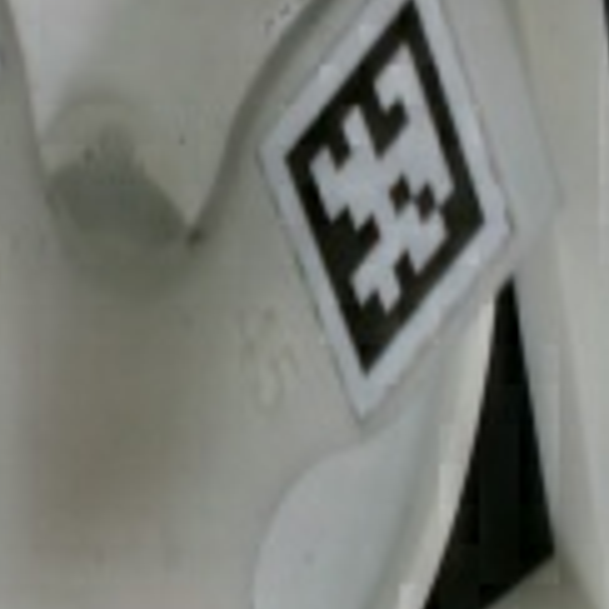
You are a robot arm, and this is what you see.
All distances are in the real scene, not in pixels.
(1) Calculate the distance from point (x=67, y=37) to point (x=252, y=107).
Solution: 10.8 centimetres
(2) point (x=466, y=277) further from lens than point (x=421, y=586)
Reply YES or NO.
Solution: NO
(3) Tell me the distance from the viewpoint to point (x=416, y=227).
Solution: 10.1 centimetres
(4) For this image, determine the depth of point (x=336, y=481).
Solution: 22.2 centimetres
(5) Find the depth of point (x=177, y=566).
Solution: 9.9 centimetres
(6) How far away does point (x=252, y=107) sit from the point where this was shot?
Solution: 9.5 centimetres
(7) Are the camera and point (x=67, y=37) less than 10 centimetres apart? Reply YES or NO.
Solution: NO
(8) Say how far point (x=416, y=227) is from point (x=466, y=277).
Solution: 0.8 centimetres
